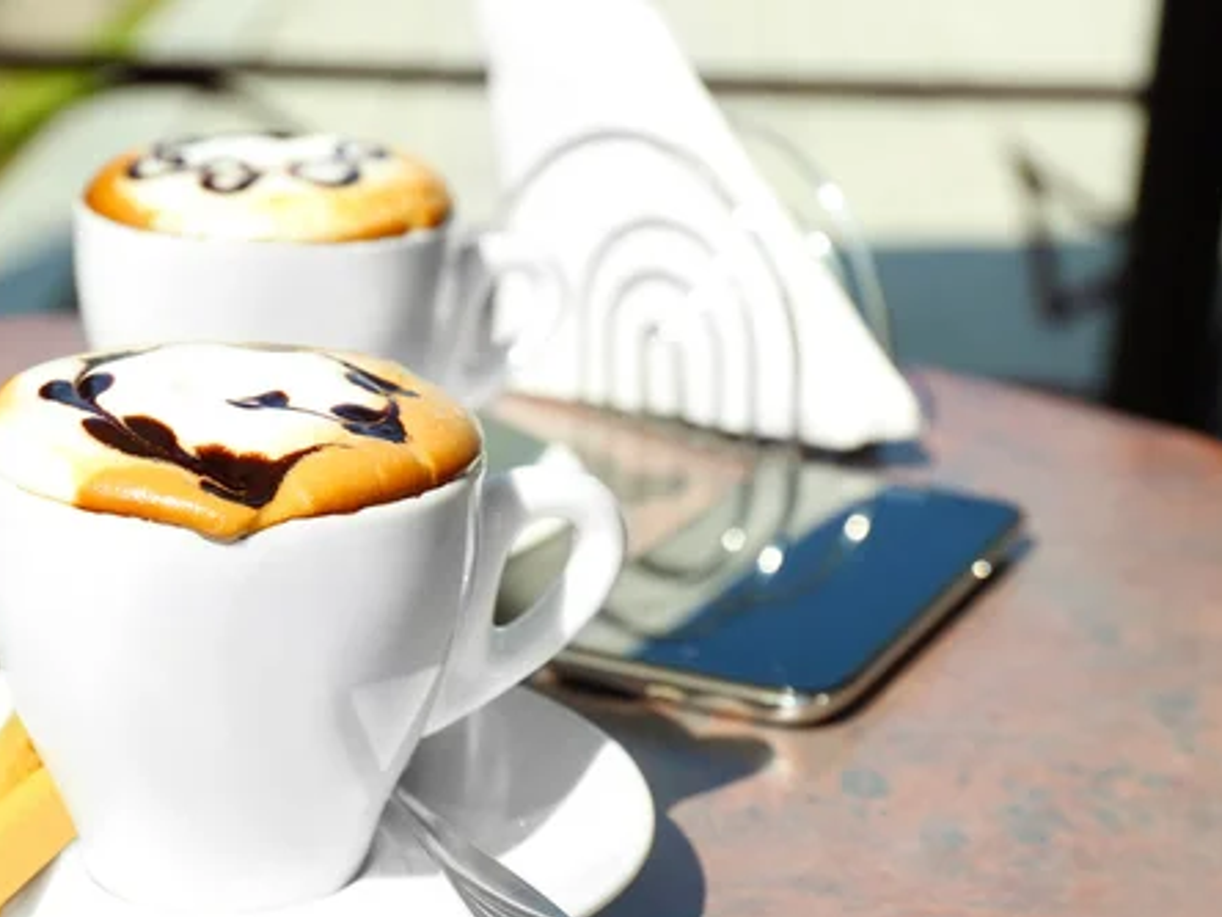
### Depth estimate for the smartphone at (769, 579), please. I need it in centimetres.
66.9 cm

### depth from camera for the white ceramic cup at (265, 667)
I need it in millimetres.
484 mm

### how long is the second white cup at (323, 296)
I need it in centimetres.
10.6 cm

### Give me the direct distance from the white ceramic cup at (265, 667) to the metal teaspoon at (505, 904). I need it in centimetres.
5.6 cm

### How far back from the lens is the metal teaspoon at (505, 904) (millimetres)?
493 mm

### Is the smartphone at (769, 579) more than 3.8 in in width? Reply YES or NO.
NO

